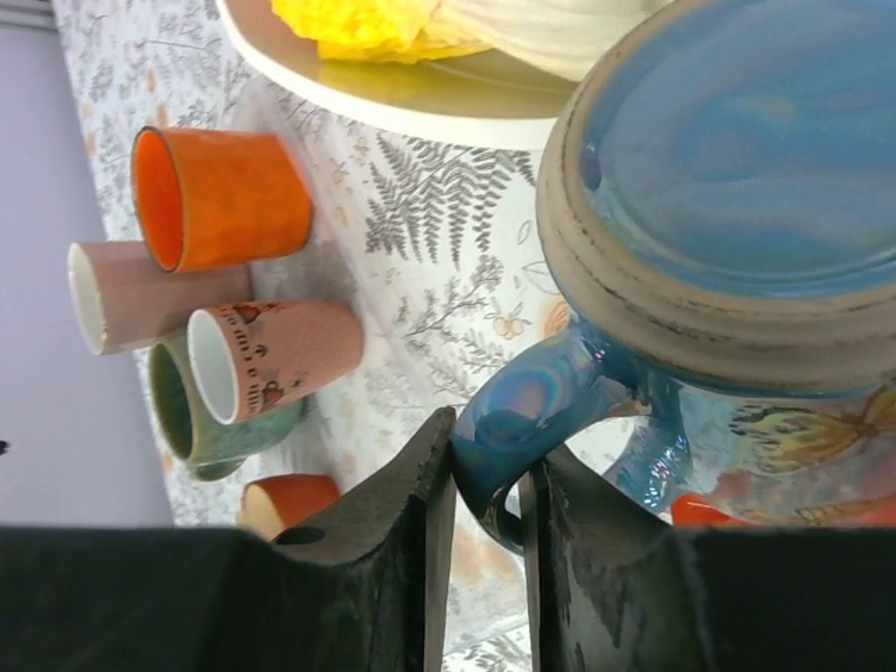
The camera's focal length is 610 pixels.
If a plate must go to the right of both the small orange cup seen at [224, 209] and the mug seen at [809, 185] in the image, which one must it go beside, the small orange cup seen at [224, 209] or the mug seen at [809, 185]?
=> The mug
Suppose a half-photo thumbnail must exclude the mug seen at [809, 185]. Which half, right or left, should it show?
=> Left
